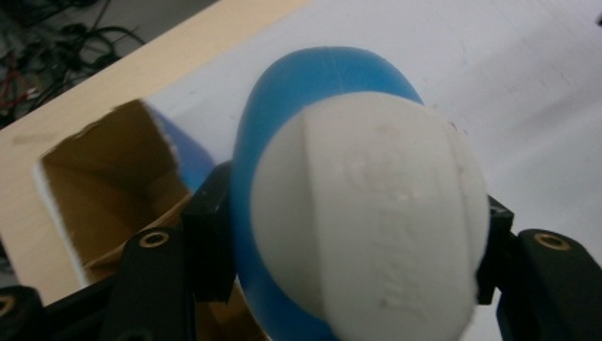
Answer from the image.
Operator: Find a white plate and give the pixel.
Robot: Not in the image
Operator: At which pixel can you see the white cap, and how far away, in metres?
Robot: <369, 213>, 0.056 m
